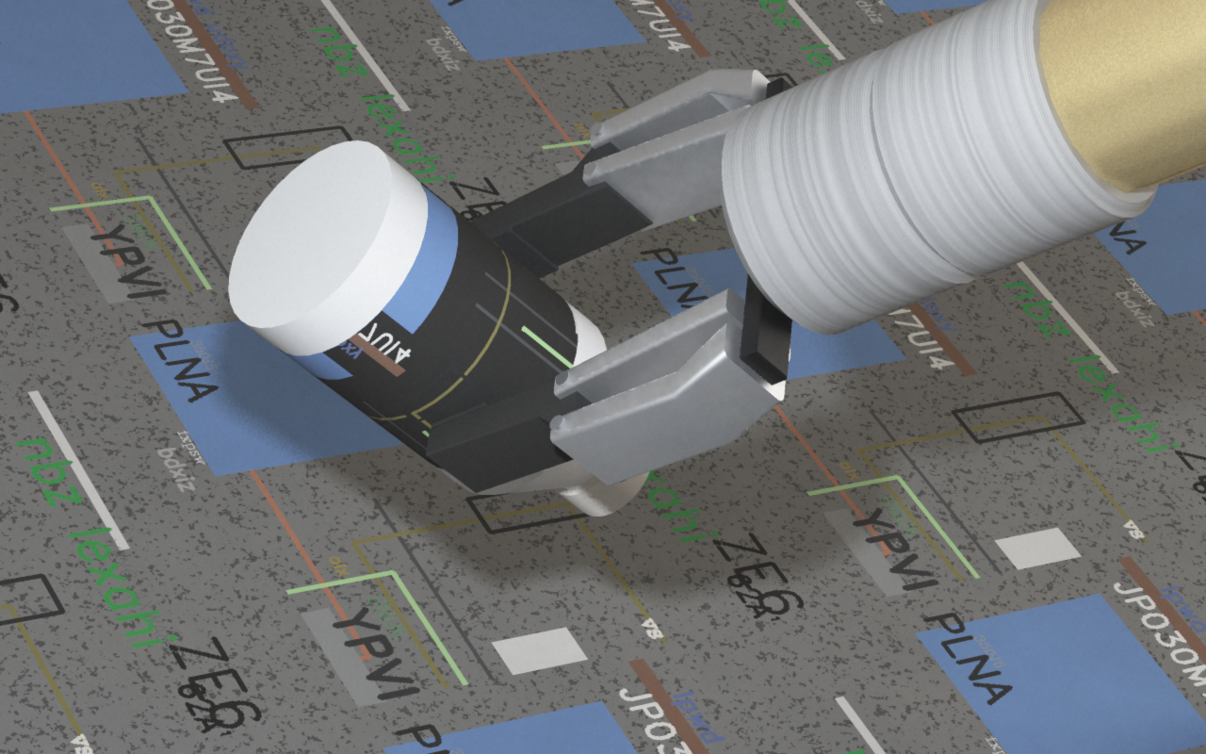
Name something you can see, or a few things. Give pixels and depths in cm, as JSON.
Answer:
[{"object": "bottle", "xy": [407, 306], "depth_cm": 101.7}]

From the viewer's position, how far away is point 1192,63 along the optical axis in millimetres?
905

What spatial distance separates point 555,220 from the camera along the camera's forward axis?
106.6 cm

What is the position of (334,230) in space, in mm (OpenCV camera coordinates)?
(-75, -41, 1023)

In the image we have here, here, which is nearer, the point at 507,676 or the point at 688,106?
the point at 688,106

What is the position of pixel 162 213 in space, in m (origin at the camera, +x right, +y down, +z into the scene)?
(-0.172, -0.064, 1.437)

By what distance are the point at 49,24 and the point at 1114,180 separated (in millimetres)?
690

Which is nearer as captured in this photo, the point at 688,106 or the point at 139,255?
the point at 688,106

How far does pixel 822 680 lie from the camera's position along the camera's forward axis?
1.317 metres

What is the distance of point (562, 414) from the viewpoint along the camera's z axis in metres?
1.007

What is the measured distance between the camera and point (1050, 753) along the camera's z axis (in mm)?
1315

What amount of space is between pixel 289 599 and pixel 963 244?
404 mm

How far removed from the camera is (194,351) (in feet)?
4.516

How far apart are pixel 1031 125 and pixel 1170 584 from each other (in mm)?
514

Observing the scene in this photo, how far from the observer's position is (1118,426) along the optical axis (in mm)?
1477

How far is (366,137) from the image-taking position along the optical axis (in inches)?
59.40

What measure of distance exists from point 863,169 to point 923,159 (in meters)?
0.018

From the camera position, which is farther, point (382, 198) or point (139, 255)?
point (139, 255)
